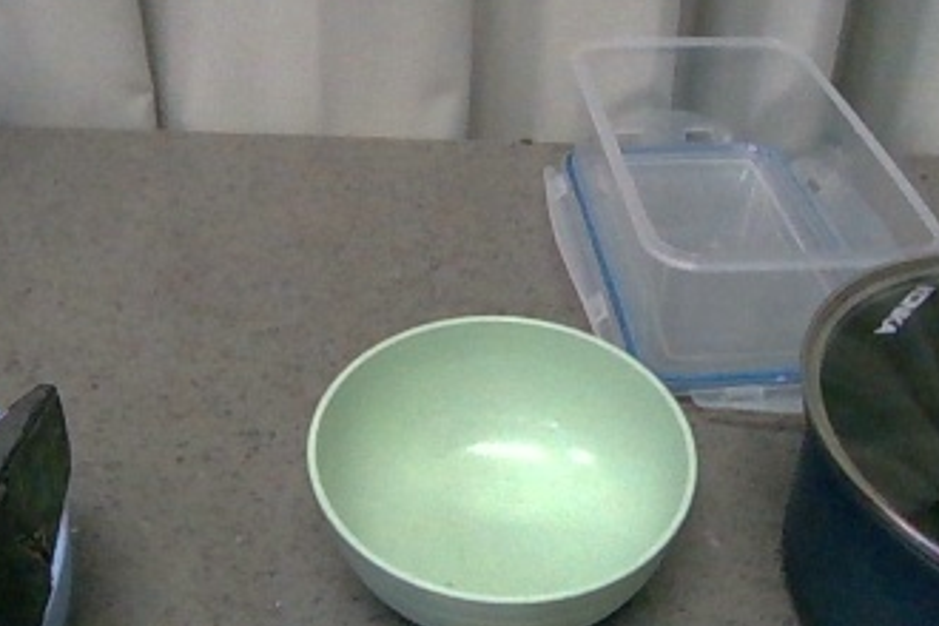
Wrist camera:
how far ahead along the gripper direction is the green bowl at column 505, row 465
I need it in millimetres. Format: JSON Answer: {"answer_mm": 253}
